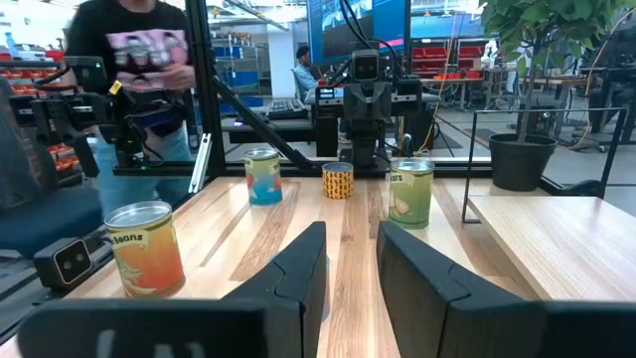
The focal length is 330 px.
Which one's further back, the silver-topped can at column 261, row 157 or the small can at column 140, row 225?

The silver-topped can.

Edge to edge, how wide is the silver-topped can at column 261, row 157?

6.1 centimeters.

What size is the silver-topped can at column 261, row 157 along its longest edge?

10.8 centimeters.

